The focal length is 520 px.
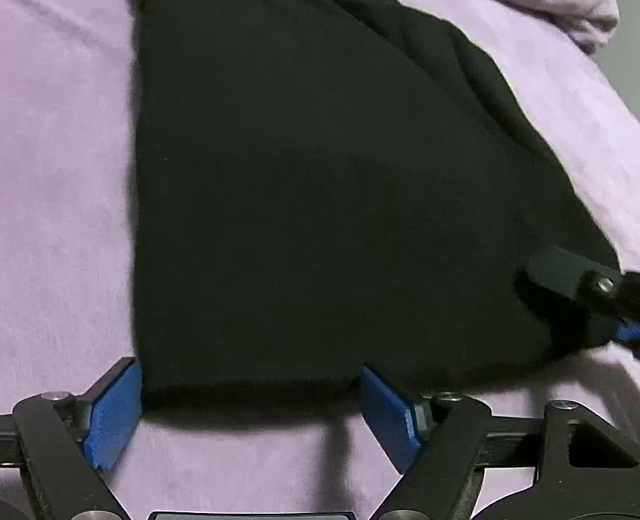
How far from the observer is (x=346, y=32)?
0.26m

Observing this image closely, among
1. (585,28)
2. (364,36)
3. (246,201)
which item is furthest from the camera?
(585,28)

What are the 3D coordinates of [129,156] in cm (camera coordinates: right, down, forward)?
(-8.0, -4.4, 20.9)

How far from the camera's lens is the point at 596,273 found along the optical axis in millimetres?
194

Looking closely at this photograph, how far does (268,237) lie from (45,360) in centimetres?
8.5

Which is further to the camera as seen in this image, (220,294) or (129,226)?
(129,226)

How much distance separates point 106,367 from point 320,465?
0.245 ft

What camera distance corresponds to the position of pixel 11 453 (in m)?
0.08

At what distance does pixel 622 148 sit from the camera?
44.3 centimetres

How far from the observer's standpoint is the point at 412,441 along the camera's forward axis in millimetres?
103

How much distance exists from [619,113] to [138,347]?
0.56 meters

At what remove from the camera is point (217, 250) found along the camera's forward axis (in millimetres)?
168

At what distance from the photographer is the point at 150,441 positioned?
141 millimetres

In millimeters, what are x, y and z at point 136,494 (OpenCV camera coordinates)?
(-50, 67, 131)

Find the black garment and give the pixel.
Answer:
(305,173)

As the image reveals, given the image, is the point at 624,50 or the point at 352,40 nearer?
the point at 352,40

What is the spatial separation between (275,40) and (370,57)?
0.05 metres

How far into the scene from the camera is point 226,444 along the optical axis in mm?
150
